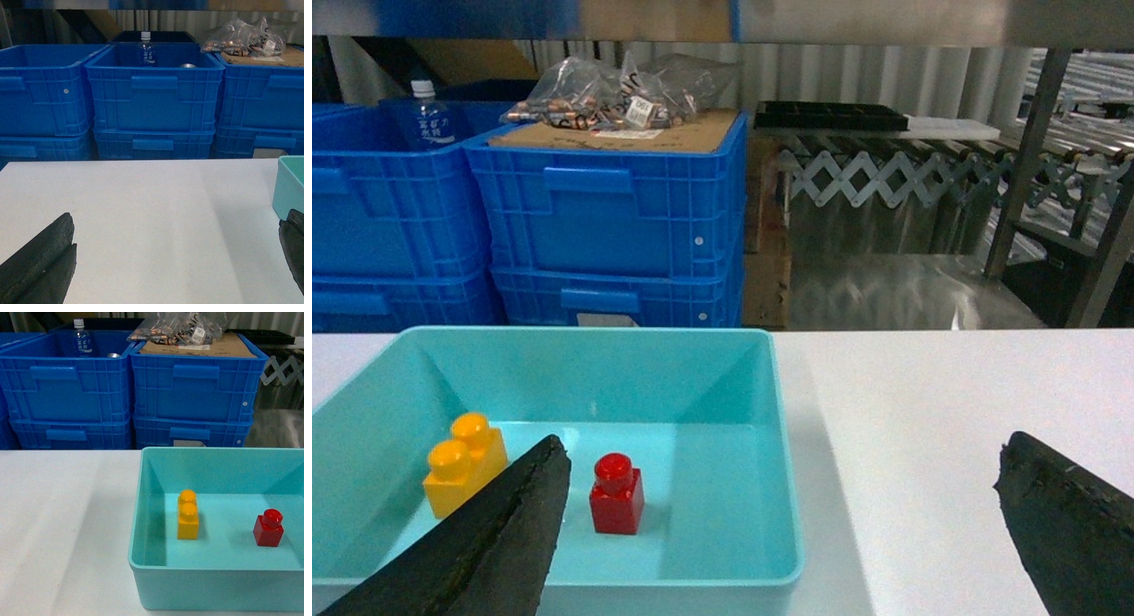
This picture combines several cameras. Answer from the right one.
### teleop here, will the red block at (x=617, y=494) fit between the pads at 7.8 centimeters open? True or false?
true

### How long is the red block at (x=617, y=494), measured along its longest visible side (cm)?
6.0 centimeters

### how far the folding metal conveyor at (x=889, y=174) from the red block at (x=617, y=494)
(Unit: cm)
138.1 centimeters

